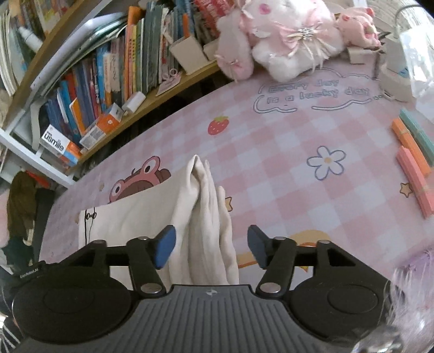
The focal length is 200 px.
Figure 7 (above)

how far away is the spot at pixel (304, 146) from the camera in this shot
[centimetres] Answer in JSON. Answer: {"value_cm": 21.4}
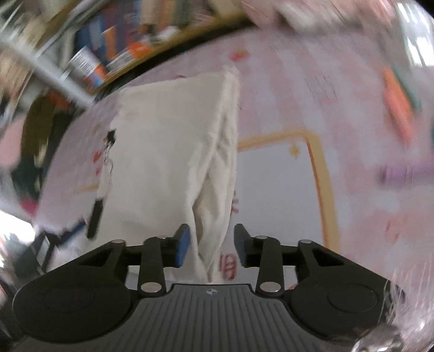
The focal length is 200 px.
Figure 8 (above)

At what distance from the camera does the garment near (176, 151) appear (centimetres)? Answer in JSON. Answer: {"value_cm": 23.0}
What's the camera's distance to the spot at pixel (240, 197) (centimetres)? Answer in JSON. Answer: {"value_cm": 19.5}
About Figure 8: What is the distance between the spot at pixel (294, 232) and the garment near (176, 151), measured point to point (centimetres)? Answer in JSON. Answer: {"value_cm": 15.3}
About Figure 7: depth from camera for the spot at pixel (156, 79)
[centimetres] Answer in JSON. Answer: {"value_cm": 43.0}
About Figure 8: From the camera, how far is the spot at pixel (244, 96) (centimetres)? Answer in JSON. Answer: {"value_cm": 25.1}
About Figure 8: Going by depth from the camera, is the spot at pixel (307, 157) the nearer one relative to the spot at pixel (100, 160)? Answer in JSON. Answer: {"value": true}
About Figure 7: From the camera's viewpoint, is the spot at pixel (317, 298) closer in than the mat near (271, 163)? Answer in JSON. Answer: {"value": true}
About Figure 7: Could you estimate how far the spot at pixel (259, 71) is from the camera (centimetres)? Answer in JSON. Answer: {"value_cm": 33.2}
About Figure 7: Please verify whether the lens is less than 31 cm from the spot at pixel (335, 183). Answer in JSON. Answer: {"value": true}
